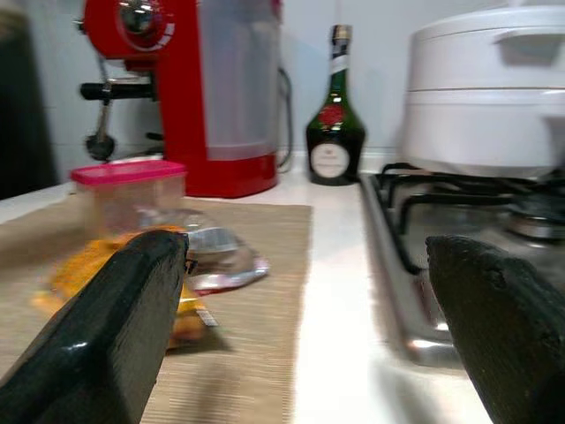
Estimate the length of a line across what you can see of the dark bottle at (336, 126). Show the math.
Real size ≈ 22.9 cm
Edges: (336, 26), (336, 185)
Size in the image = 185 - 26 = 159 px
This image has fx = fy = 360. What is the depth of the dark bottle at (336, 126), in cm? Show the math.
Depth = focal length × real size / size in the image = 360 × 22.9 / 159 = 51.8 cm
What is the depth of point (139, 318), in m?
0.067
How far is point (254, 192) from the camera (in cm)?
50.1
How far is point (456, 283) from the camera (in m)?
0.088
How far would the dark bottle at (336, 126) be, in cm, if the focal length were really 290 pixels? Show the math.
Depth = focal length × real size / size in the image = 290 × 22.9 / 159 = 41.8 cm
